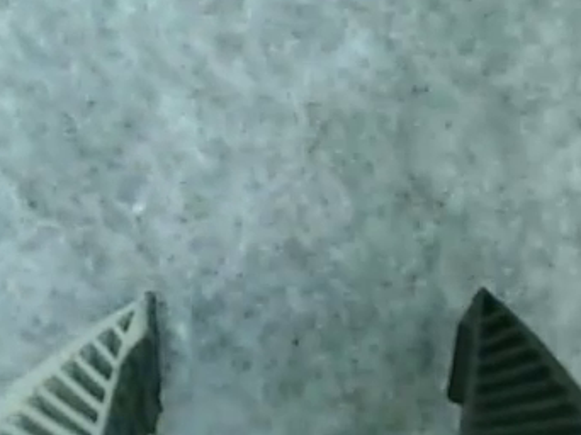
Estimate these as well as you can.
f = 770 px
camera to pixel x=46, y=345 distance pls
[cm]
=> roughly 11.9 centimeters
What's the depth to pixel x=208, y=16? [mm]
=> roughly 117 millimeters
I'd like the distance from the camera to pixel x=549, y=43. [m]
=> roughly 0.131 meters
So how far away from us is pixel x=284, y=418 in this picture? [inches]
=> roughly 5.2 inches
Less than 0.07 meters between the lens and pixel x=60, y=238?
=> nope
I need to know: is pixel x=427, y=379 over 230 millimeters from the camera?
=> nope
